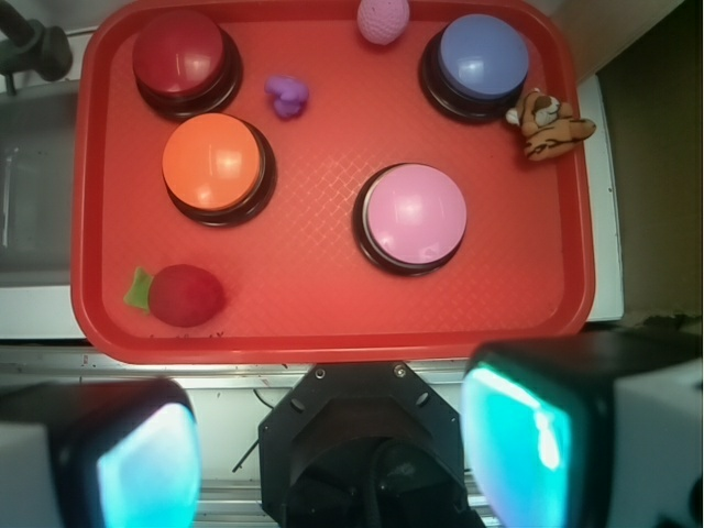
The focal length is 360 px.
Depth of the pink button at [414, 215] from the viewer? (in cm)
25.3 centimeters
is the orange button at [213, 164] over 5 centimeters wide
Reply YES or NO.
YES
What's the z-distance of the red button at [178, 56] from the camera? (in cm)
26.0 centimeters
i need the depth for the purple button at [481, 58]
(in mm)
262 millimeters
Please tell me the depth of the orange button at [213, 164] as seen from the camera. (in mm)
251 millimeters
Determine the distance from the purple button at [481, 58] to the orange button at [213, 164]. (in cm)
21.2 centimeters
